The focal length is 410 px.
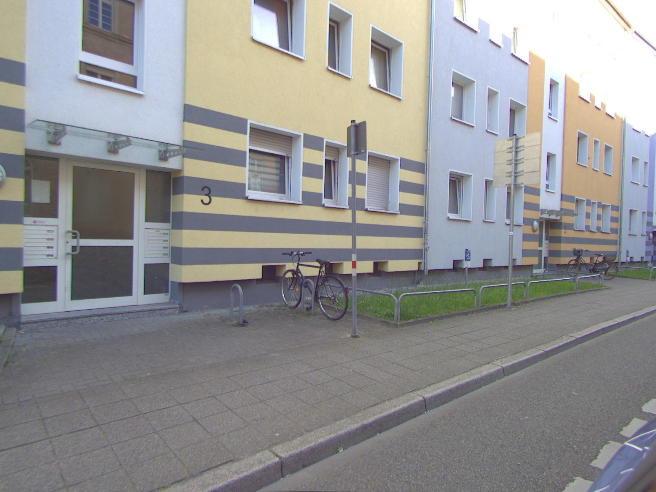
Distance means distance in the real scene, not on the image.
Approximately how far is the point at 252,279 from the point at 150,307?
1.94 meters

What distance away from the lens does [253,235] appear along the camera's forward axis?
7.37m

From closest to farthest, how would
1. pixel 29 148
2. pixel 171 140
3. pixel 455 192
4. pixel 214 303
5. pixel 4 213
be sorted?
pixel 4 213 < pixel 29 148 < pixel 171 140 < pixel 214 303 < pixel 455 192

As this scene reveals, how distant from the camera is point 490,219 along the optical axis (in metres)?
13.3

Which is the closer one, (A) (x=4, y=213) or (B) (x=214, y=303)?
(A) (x=4, y=213)

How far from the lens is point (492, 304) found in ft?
27.6

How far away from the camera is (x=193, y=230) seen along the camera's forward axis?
6.55 m

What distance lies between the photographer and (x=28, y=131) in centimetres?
500

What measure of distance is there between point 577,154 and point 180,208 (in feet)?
57.0

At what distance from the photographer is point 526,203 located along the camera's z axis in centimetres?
1480

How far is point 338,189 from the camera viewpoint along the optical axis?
361 inches

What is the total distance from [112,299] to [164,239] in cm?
119

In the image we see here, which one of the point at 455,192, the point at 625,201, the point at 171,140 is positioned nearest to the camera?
the point at 171,140

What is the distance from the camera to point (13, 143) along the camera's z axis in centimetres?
486

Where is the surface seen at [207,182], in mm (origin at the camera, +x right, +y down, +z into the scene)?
(-1997, -1014, 6653)

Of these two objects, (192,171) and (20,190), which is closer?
(20,190)

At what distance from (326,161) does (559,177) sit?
11.9 meters

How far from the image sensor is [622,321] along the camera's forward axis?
26.1ft

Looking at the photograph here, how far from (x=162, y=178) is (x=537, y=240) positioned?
13.7 meters

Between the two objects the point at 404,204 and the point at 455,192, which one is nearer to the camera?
the point at 404,204

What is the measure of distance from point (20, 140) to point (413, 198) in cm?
841

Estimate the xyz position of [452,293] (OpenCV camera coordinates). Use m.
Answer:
(2.71, 1.00, 9.01)

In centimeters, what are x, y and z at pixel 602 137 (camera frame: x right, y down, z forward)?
(1272, -487, 1940)
